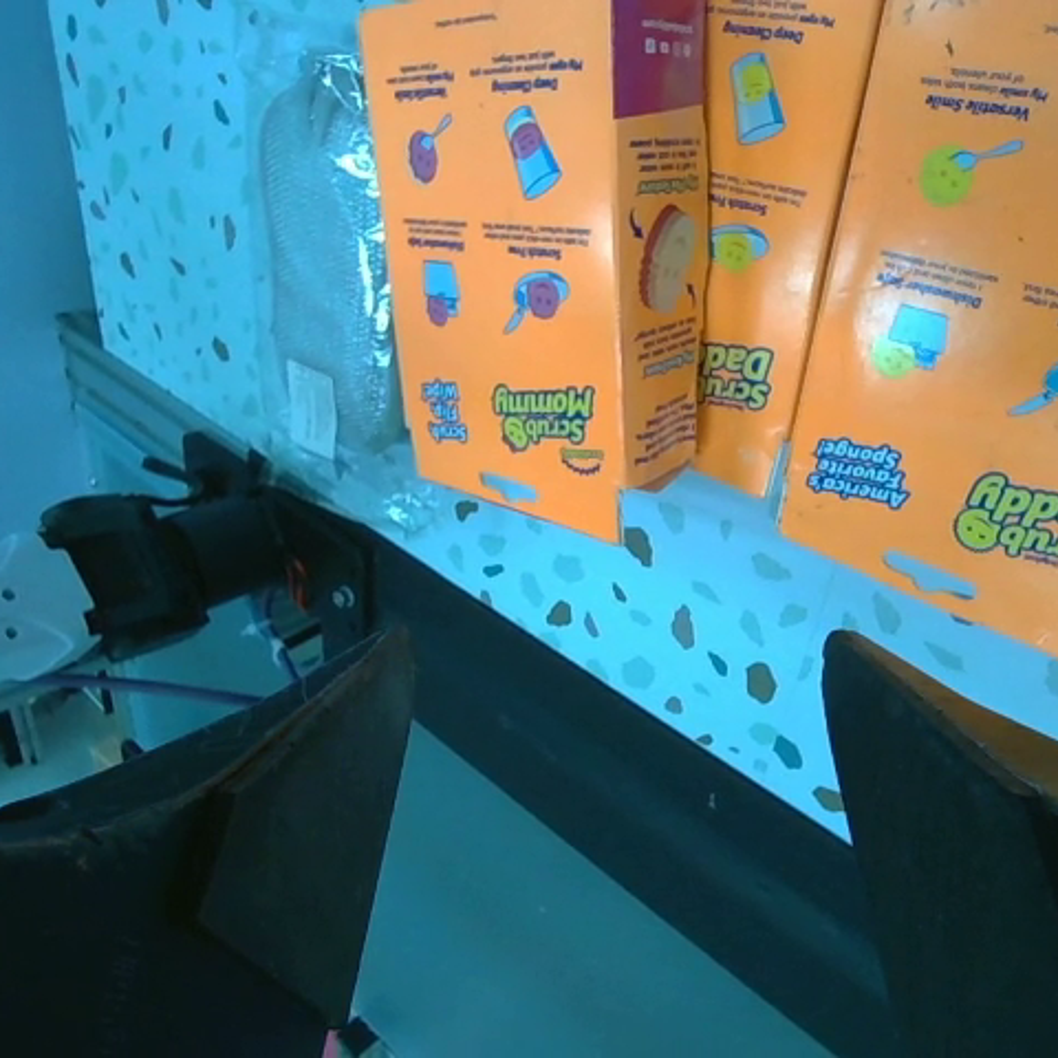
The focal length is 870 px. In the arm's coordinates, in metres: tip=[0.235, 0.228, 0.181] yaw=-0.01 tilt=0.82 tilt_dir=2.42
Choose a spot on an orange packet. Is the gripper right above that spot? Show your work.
Orange packet: pixel (541, 126)
Where the gripper would land: (909, 473)
Gap right in the picture ≈ -0.090 m
Gap up in the picture ≈ 0.089 m
Picture right, in the arm's axes = (cos(yaw), sin(yaw)) = (cos(-0.01), sin(-0.01)) = (1.000, -0.010)
Picture up, in the arm's axes = (-sin(yaw), cos(yaw)) = (0.010, 1.000)
Move = gap right * picture right + gap up * picture up = -0.090 * (1.000, -0.010) + 0.089 * (0.010, 1.000) = (-0.089, 0.090) m
Goal = tip + move = (0.235, 0.228) + (-0.089, 0.090) = (0.146, 0.318) m
Distance to move = sqrt((-0.089)^2 + 0.090^2) = 0.127 m
Lined up (within 0.02 m)? 0.127 >= 0.02, so no
